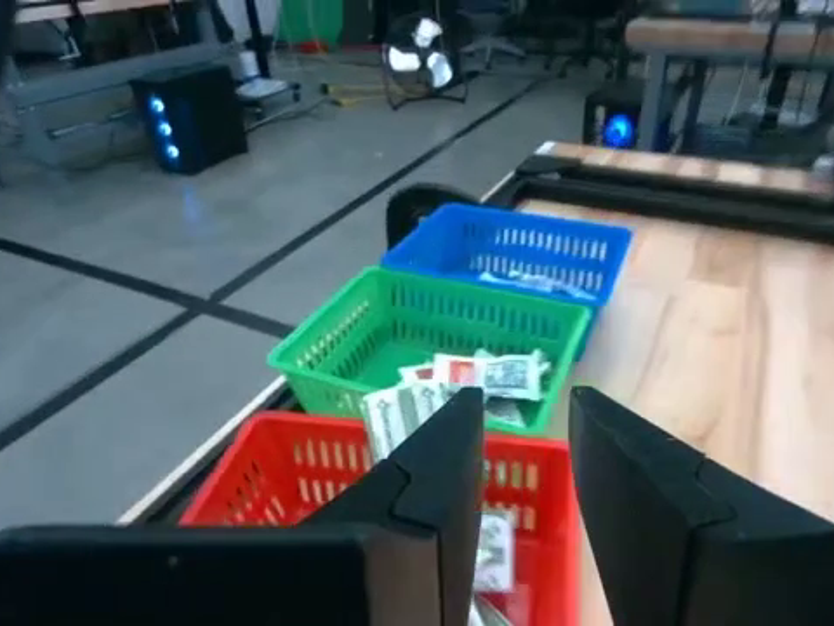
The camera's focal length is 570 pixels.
Query: left/right distance from the fingertips to the green bin at (423, 331)
Result: 48 mm to the left, roughly.
Query: How far is the blue bin at (516, 253) from where the fingertips are?
Result: 351 mm.
Query: Ignoring left-right and up-down, how far ahead of the fingers along the approach axis is the green bin at (423, 331)?
Result: Approximately 260 mm.
